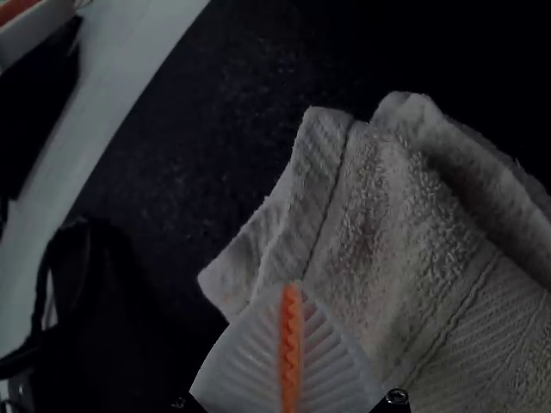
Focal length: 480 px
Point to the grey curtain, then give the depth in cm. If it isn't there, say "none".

none

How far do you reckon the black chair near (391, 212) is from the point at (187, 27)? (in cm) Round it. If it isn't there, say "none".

none

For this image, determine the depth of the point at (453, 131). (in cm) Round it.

14 cm

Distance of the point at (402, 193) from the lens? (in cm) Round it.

15 cm

